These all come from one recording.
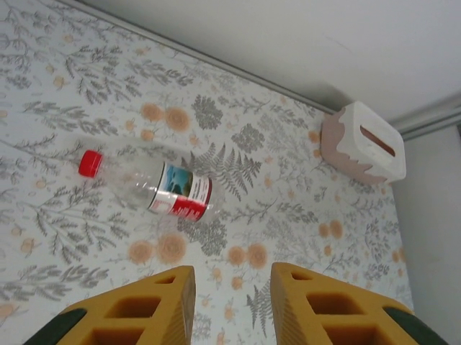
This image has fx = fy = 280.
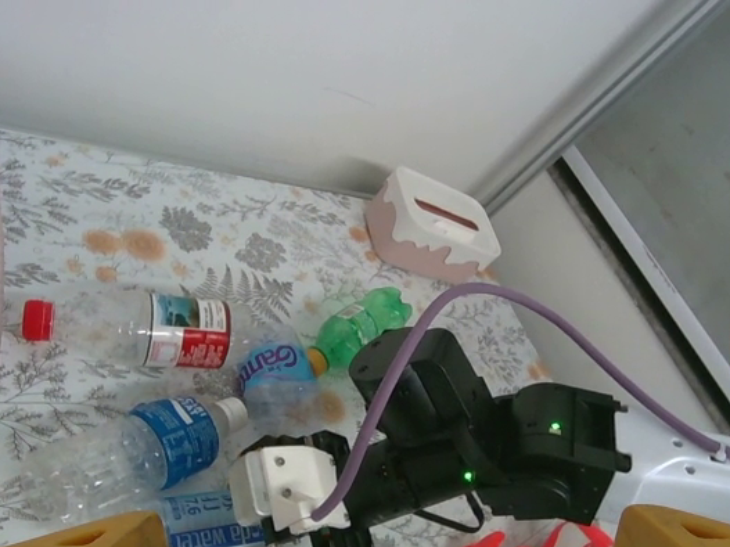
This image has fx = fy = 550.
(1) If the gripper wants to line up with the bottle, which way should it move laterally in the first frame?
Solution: left
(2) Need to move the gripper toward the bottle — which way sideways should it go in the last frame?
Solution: left
